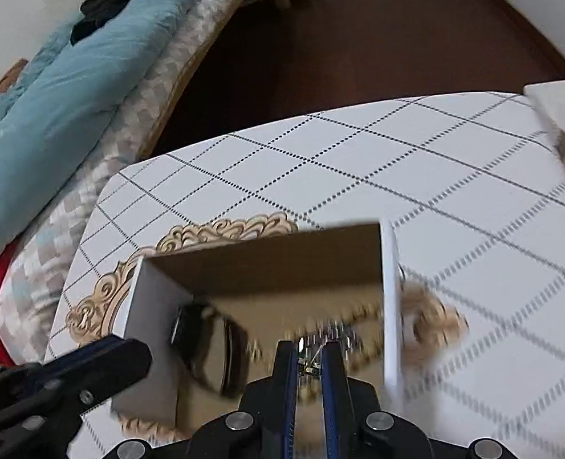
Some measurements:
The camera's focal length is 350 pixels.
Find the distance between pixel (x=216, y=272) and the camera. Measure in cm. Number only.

25.6

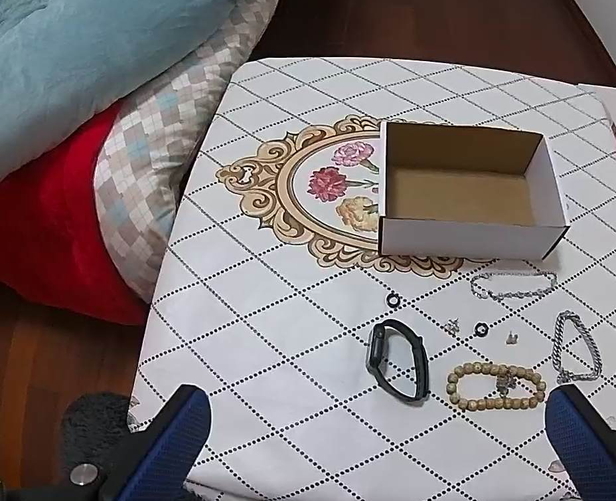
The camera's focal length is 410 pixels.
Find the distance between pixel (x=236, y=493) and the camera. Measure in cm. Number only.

31.7

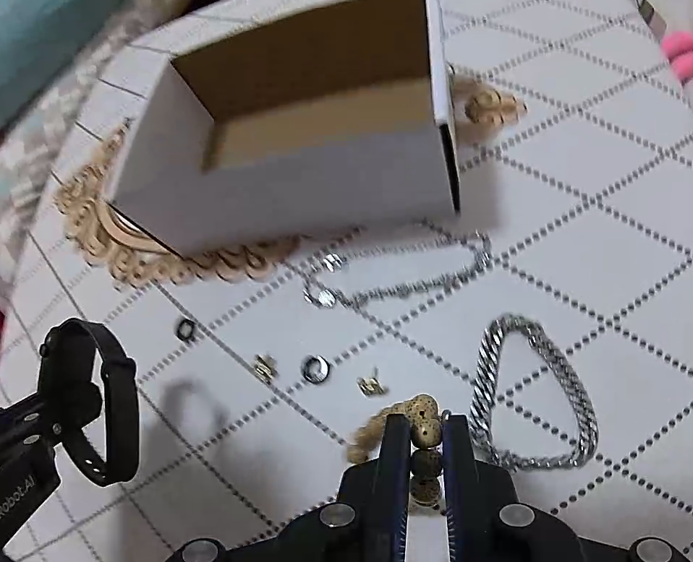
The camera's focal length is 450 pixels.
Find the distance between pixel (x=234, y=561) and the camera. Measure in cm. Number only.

6.5

